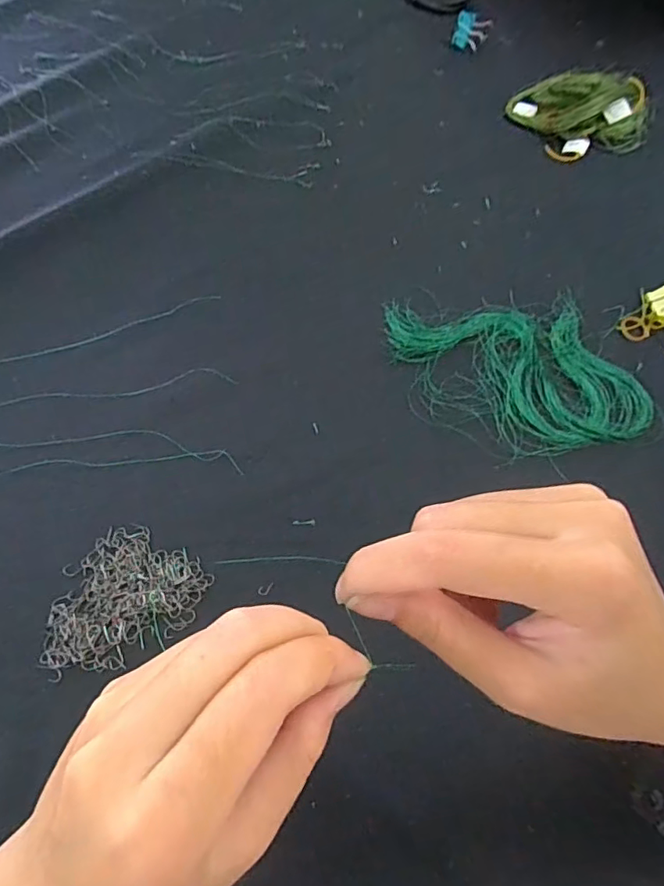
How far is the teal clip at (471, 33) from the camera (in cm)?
56.1
